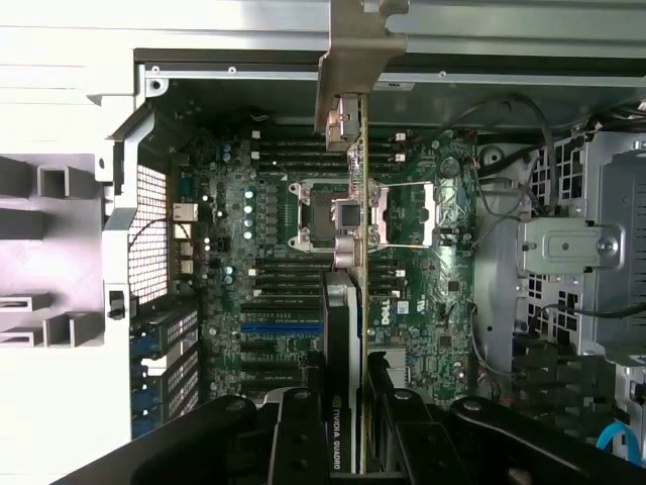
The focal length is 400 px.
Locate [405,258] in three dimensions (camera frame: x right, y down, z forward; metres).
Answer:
(0.087, 0.011, 0.418)

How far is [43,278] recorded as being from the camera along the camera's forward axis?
1.400 ft

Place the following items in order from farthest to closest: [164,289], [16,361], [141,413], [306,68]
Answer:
[16,361]
[164,289]
[141,413]
[306,68]

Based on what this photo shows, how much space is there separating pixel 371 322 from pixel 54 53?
0.45 meters

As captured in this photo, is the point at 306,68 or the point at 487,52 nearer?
the point at 306,68

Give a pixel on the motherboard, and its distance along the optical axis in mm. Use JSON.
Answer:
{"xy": [262, 202], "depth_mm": 412}

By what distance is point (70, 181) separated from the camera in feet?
1.27

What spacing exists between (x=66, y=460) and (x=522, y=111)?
58.9 centimetres

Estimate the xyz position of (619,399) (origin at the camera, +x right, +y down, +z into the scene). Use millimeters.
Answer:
(253, 129, 334)

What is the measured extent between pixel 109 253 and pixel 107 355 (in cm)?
6.9

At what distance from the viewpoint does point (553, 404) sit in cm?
34.7

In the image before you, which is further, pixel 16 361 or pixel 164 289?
pixel 16 361

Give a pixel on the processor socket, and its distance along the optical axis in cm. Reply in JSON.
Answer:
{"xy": [321, 216], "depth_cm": 41.3}

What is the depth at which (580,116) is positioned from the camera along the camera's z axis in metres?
0.35

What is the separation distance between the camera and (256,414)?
0.10 meters

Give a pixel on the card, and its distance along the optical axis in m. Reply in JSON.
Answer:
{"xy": [343, 313], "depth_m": 0.138}

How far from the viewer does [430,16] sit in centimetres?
41.8

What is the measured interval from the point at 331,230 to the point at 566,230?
21.4 centimetres

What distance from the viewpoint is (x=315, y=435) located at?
3.39 inches

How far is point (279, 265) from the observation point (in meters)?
0.41
